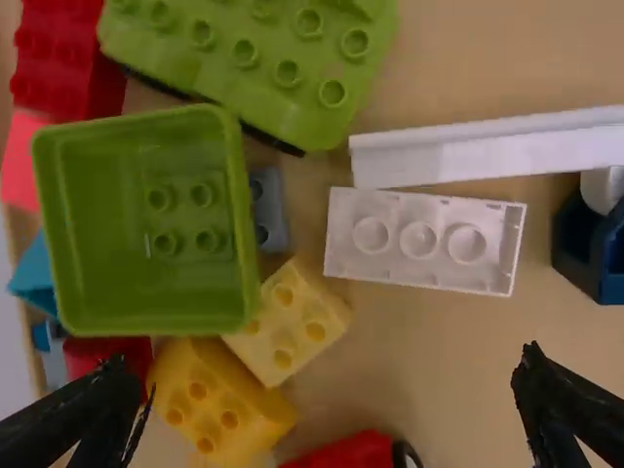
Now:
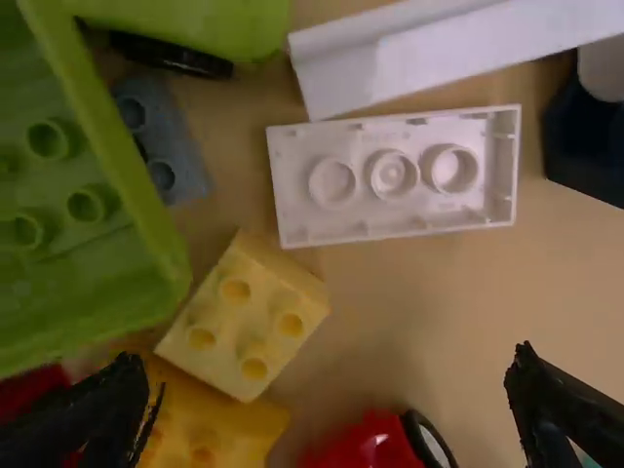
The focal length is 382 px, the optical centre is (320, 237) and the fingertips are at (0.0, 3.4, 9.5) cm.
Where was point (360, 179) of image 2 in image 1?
[392, 237]
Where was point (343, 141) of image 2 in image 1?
[384, 206]
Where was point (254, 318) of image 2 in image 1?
[290, 319]
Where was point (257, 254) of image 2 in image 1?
[305, 274]
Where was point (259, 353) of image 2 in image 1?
[288, 347]
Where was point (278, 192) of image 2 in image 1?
[330, 232]
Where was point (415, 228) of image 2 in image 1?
[429, 282]
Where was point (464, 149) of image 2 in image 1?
[477, 230]
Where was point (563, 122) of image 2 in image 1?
[565, 224]
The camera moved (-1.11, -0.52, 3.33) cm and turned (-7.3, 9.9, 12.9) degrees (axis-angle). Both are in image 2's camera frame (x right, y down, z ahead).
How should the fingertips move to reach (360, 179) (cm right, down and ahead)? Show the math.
In image 1: (392, 237)
Lens distortion: small
With the camera's turn undone = (392, 237) rotated by (7.3, -9.9, -12.9) degrees = (319, 180)
Shift in x = 319 - 360 = -41 px
Pixels from centre = 319 - 320 = -1 px
Depth = (focal length × move right - pixels from centre × move ahead) / shift = (382 × (-1.11) - (-1) × 3.33) / (-41) = (-424.02 - (-3.33)) / (-41) = -420.69 / (-41) = 10.3 cm
Right of the camera = (x - centre x) × depth / focal length = (360 - 320) × 10.3 / 382 = 1.1 cm
Down from the camera = (y - centre y) × depth / focal length = (179 - 237) × 10.3 / 382 = -1.6 cm
From the fingertips = (right, down, depth) - fingertips = (1.1, -1.6, 10.3) - (0.0, 3.4, 9.5) = (1.1, -5.0, 0.8) cm
Is that point where the fingertips would close? no
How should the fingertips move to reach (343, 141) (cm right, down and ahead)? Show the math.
In image 1: (384, 206)
Lens distortion: small
With the camera's turn undone = (384, 206) rotated by (7.3, -9.9, -12.9) degrees = (304, 151)
Shift in x = 304 - 343 = -39 px
Pixels from centre = 304 - 320 = -16 px
Depth = (focal length × move right - pixels from centre × move ahead) / shift = (382 × (-1.11) - (-16) × 3.33) / (-39) = (-424.02 - (-53.28)) / (-39) = -370.74 / (-39) = 9.5 cm
Right of the camera = (x - centre x) × depth / focal length = (343 - 320) × 9.5 / 382 = 0.6 cm
Down from the camera = (y - centre y) × depth / focal length = (141 - 237) × 9.5 / 382 = -2.4 cm
From the fingertips = (right, down, depth) - fingertips = (0.6, -2.4, 9.5) - (0.0, 3.4, 9.5) = (0.6, -5.8, 0.0) cm
Is that point where the fingertips would close? no
